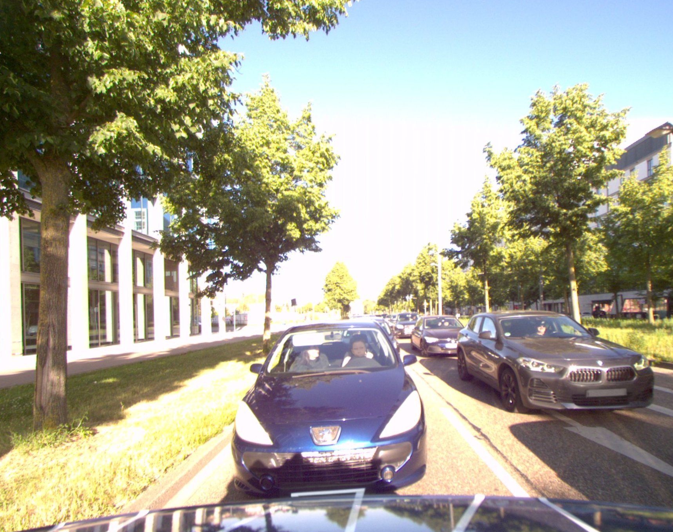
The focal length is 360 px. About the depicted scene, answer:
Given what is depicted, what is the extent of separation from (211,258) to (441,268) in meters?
30.2

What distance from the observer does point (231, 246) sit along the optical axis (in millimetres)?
13452

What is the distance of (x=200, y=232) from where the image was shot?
46.3 ft

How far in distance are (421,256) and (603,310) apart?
44.3 metres

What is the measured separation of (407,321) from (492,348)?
15.9 meters

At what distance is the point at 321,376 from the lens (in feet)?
14.9

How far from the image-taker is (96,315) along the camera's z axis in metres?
23.0

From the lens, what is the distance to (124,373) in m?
11.0

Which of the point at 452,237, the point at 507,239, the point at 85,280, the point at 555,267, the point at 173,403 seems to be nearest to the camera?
the point at 173,403

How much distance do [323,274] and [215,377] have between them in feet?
144

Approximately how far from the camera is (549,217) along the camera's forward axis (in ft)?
44.4

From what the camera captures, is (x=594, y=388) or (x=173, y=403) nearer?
(x=594, y=388)

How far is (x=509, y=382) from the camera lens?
4.90 m

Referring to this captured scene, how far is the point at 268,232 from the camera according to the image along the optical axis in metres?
14.5

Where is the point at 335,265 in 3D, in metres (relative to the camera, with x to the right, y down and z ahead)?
(0.03, 0.04, 55.00)

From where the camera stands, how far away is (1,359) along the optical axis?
50.0 feet

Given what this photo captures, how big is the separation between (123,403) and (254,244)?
354 inches

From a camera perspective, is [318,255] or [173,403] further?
[318,255]

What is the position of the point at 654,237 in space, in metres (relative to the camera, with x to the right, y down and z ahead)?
(20.76, -1.83, 22.47)

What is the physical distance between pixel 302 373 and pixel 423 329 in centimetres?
880

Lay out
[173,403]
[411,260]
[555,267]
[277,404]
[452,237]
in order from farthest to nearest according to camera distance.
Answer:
[411,260]
[555,267]
[452,237]
[173,403]
[277,404]

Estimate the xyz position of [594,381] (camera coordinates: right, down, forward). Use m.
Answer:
(3.29, 1.45, 4.19)

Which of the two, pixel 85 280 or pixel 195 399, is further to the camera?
pixel 85 280
